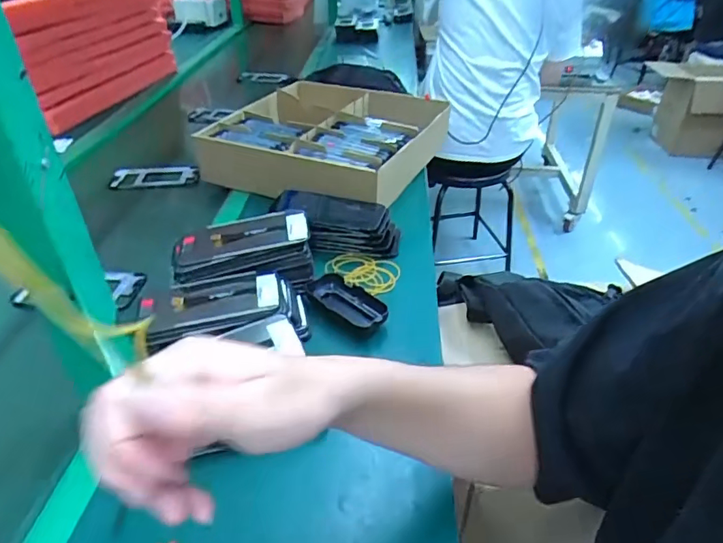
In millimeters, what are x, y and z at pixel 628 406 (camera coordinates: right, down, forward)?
(169, 85, 322)

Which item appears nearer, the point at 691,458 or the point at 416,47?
the point at 691,458

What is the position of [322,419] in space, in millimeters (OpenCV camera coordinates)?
(-21, 78, 268)

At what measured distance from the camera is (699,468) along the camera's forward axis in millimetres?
264

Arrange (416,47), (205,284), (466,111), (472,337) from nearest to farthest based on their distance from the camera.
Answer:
(205,284)
(472,337)
(466,111)
(416,47)

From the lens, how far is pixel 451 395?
34.6 centimetres

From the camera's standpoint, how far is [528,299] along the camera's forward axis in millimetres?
599

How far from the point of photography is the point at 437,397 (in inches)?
13.22

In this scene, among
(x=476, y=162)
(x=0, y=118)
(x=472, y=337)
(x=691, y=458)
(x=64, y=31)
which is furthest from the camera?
(x=476, y=162)

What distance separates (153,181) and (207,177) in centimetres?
13.2

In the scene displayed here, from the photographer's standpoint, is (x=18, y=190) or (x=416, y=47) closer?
(x=18, y=190)

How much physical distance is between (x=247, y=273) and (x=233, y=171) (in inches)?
12.73

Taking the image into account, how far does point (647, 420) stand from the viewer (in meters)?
0.304

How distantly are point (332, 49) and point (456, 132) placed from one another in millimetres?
613

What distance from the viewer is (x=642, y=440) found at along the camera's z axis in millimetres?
304

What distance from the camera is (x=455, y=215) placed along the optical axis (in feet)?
7.136

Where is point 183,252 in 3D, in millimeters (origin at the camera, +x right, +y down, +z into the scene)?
(-218, -23, 621)

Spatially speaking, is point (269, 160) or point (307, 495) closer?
point (307, 495)

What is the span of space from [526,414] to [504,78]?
1.368 m

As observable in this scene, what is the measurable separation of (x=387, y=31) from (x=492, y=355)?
1823 millimetres

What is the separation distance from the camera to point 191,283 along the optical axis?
0.596 metres

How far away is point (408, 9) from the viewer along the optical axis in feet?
8.026

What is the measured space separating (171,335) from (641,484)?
17.29 inches
